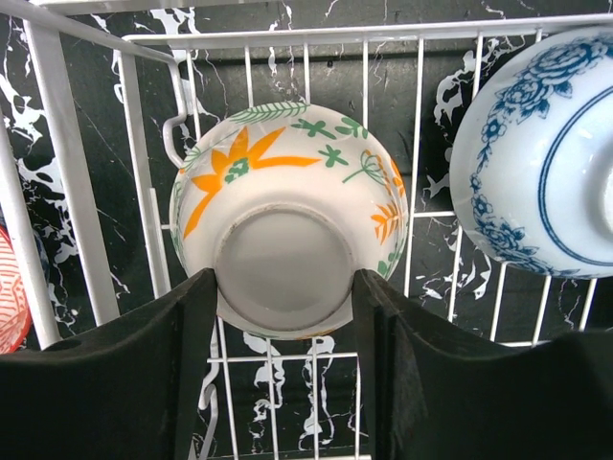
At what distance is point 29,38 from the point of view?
107mm

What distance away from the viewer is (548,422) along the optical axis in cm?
4.0

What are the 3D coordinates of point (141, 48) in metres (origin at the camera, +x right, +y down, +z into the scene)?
(-0.073, -0.081, 0.164)

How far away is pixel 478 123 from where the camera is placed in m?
0.166

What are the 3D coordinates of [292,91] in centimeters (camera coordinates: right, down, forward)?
(-0.8, -8.1, 21.6)

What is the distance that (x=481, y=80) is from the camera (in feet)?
0.708

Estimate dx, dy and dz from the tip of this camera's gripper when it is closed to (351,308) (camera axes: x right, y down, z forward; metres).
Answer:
(0.026, 0.013, 0.001)

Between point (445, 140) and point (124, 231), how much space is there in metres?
0.209

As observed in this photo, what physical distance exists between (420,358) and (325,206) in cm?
7.3

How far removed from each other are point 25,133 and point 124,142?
58 millimetres

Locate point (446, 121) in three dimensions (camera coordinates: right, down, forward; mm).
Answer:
(83, -67, 223)

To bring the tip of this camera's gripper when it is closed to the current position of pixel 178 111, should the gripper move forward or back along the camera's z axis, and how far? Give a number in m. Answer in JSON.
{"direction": "forward", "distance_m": 0.066}

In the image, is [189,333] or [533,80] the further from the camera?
[533,80]

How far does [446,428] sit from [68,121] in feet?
0.439

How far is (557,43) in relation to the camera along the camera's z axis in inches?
6.18

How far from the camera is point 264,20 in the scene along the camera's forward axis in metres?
0.204

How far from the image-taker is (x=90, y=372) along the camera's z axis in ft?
0.180

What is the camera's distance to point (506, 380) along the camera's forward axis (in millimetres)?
47

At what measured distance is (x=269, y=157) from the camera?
0.136 metres

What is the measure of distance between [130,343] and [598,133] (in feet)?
0.540

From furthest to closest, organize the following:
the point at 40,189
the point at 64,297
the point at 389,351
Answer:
the point at 64,297 → the point at 40,189 → the point at 389,351

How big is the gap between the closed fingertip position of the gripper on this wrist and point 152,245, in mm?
79

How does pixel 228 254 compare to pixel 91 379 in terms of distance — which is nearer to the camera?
pixel 91 379

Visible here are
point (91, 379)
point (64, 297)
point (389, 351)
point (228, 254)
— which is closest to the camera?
point (91, 379)

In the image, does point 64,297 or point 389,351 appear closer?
point 389,351

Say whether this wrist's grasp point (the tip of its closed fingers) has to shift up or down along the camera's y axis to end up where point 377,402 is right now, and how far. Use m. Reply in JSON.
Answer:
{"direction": "down", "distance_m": 0.030}

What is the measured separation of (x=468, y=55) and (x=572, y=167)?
10.5cm
